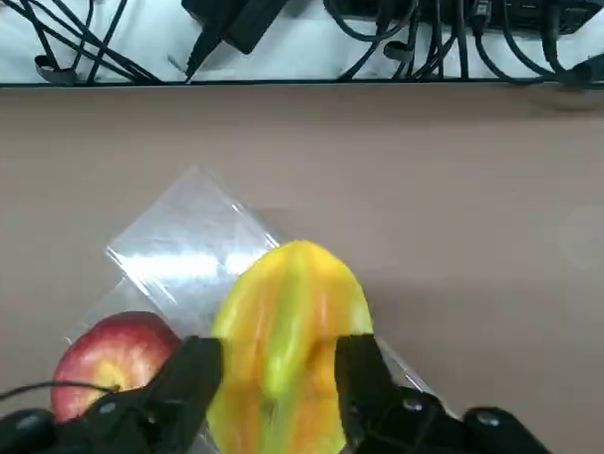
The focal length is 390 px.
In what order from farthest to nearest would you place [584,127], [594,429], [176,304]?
[584,127]
[594,429]
[176,304]

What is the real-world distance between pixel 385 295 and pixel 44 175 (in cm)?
35.1

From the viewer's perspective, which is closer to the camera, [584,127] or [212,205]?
[212,205]

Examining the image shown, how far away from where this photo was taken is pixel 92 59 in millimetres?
390

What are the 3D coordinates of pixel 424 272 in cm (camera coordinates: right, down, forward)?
(11.5, 4.3, 36.0)

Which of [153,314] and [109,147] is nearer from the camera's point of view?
[153,314]

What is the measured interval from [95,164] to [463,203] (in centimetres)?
36.1

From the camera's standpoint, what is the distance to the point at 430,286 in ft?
1.176

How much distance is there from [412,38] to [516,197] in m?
0.183

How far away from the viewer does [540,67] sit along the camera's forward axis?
356 mm

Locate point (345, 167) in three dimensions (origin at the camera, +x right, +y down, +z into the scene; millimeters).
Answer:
(42, -58, 375)

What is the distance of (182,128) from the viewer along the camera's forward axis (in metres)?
0.383

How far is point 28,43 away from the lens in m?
0.396

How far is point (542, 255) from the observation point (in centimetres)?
36.0

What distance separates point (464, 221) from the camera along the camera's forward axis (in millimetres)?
366

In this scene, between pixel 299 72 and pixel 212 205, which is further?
pixel 299 72

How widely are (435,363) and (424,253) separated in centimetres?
10.1

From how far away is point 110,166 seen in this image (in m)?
0.379

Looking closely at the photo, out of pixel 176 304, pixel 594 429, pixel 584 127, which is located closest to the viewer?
pixel 176 304

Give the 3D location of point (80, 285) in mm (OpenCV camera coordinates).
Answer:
(-210, 56, 364)

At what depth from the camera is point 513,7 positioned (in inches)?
14.51
